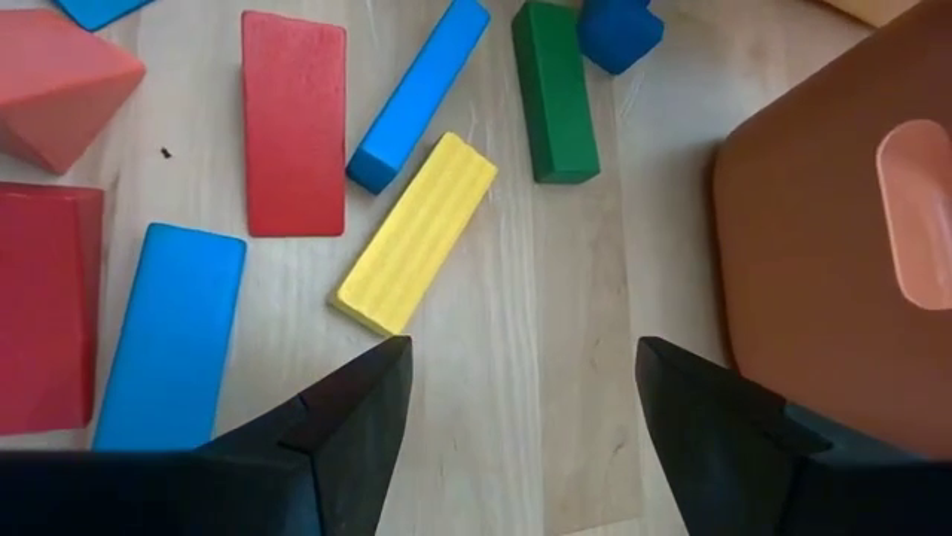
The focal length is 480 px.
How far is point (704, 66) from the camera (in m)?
0.260
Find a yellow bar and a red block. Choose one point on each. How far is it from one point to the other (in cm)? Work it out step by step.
Yellow bar: at (417, 231), depth ≈ 15.8 cm
Red block: at (292, 121), depth ≈ 14.5 cm
Gap across the image ≈ 4.9 cm
Depth gap = 15.8 − 14.5 = 1.3 cm
Straight-line distance = √(gap across the image² + depth gap²) = √(4.9² + 1.3²) = 5.1 cm
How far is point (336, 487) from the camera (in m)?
0.066
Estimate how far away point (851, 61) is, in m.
0.181
